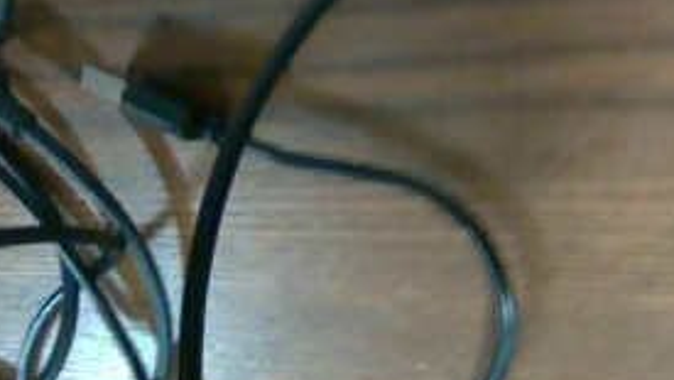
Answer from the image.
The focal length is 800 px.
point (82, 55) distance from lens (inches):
7
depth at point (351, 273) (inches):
7
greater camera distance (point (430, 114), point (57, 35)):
point (57, 35)
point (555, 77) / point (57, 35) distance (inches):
4
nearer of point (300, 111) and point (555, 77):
point (555, 77)
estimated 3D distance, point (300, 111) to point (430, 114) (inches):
1
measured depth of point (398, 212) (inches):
6
